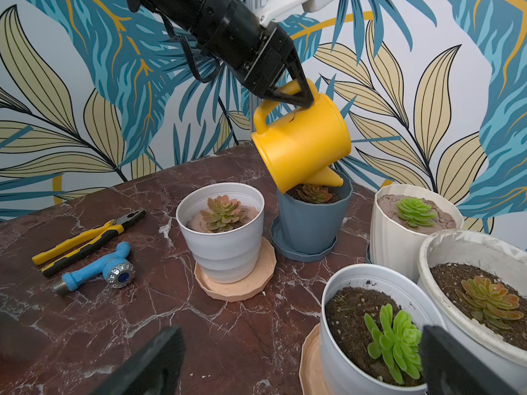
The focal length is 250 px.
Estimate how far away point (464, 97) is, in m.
0.52
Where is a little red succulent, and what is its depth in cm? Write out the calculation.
Pixel: (313, 193)
Edges: (297, 193), (331, 194)
Apparent span = √((331 − 297)² + (194 − 193)²) = 34 px
True span ≈ 6.0 cm
Depth = focal length × true span / apparent span = 250 × 6.0 / 34 = 44.1 cm
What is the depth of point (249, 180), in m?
0.71
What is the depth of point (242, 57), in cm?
29.4
